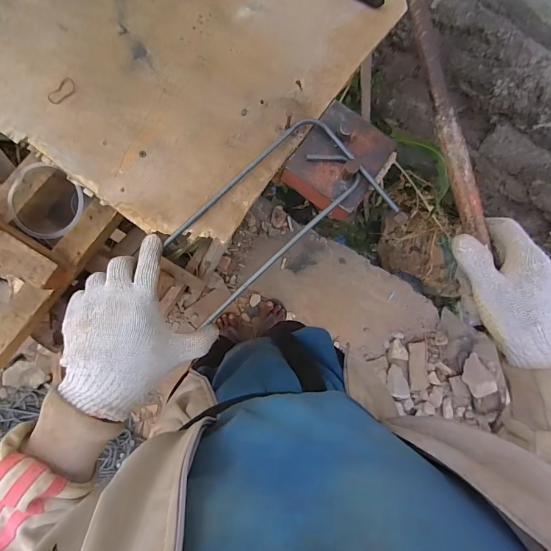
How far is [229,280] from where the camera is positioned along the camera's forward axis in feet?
4.612

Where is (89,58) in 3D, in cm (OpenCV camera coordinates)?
(-20.9, -24.3, 37.1)

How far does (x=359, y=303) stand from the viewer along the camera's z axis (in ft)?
4.769

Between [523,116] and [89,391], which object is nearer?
[89,391]

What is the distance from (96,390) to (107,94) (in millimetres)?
308

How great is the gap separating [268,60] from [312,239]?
3.443ft

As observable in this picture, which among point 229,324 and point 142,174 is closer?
point 142,174

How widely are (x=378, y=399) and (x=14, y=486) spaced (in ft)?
1.384

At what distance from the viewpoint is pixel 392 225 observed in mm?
1842

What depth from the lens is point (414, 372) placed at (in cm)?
144.4

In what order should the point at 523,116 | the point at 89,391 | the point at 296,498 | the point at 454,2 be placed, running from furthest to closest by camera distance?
1. the point at 523,116
2. the point at 454,2
3. the point at 89,391
4. the point at 296,498

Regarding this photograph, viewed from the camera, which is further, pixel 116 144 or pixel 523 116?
pixel 523 116

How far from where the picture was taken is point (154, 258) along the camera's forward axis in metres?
0.364

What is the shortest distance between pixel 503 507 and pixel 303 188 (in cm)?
32.2

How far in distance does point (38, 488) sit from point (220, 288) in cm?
112.8

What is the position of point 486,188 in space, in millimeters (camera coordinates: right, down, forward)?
(915, -391, 1612)

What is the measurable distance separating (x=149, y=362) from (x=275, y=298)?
3.493 feet

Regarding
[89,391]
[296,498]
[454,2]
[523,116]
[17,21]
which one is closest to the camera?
[296,498]

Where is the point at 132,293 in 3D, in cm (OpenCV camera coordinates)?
(-13.9, 1.5, 34.0)

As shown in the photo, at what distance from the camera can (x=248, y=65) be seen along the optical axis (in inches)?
15.37

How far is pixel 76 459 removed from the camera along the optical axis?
299 millimetres

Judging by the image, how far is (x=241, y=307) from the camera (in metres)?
1.418

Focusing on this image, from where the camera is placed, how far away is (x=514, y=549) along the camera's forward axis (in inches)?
8.16
